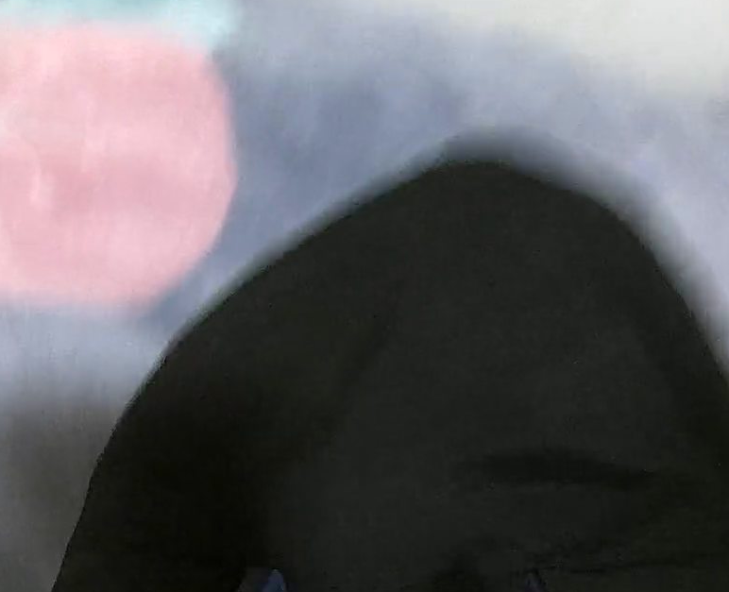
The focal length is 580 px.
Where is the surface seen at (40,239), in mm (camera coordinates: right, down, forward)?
(-109, -24, 177)

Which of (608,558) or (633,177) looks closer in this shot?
(608,558)

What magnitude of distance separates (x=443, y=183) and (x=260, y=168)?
0.235 feet

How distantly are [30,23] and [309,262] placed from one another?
19.4cm

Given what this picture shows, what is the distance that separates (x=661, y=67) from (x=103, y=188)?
515 millimetres

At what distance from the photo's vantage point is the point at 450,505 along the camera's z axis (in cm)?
15.5

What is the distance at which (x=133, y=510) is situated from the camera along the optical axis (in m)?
0.132

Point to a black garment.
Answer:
(467, 368)

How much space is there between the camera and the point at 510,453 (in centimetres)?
17.0

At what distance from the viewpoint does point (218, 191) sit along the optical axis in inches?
8.49

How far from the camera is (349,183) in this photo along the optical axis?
0.243 m

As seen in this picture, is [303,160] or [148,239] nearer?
[148,239]

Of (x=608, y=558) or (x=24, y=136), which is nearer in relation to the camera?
(x=608, y=558)

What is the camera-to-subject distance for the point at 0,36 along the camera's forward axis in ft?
0.712

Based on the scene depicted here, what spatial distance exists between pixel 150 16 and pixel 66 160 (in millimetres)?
104

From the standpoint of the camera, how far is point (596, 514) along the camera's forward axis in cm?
16.8

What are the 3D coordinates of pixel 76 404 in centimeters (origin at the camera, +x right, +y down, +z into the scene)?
(-8.3, 2.7, 15.2)

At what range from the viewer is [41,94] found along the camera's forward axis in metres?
0.205
